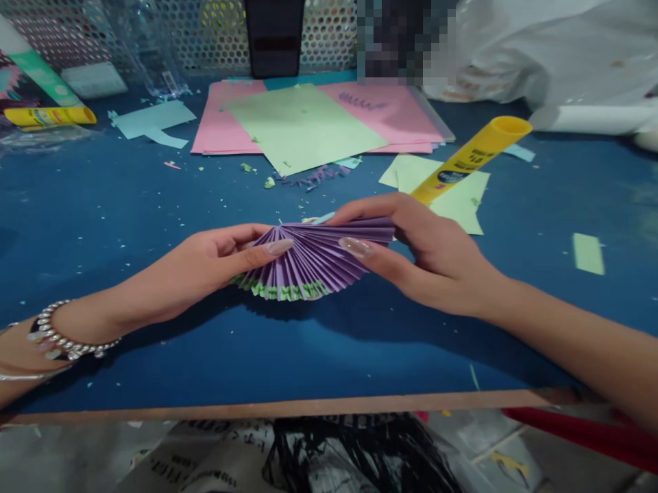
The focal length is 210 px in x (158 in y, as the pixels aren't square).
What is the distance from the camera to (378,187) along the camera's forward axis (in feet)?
0.869

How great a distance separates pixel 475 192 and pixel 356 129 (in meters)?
0.175

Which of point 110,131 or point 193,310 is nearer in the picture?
point 193,310

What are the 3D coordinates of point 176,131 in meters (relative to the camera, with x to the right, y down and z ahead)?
(-0.207, -0.212, 0.253)

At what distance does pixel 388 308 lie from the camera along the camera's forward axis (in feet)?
0.656

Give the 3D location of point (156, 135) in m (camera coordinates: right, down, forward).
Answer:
(-0.224, -0.196, 0.236)

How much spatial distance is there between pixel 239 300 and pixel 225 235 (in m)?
0.077

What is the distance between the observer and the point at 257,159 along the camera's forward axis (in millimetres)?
252

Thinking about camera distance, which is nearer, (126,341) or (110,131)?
(126,341)

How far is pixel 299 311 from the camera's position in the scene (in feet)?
0.592

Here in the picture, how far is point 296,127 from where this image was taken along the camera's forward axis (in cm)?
28.5

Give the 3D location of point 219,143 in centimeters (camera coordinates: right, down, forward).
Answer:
(-13.8, -17.5, 24.8)

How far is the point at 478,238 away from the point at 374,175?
0.448 ft

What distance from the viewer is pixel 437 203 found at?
26.7 cm

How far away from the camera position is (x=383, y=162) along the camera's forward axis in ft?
0.936

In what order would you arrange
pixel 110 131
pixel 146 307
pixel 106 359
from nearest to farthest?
pixel 146 307 < pixel 106 359 < pixel 110 131

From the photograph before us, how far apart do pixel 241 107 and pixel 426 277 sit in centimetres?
37.4

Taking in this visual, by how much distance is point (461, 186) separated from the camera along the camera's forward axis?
11.30 inches

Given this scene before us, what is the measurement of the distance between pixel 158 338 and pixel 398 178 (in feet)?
1.045

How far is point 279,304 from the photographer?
0.586 ft

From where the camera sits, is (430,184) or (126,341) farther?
(430,184)

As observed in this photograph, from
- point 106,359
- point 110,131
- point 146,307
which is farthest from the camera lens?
point 110,131

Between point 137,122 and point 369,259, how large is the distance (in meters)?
0.386
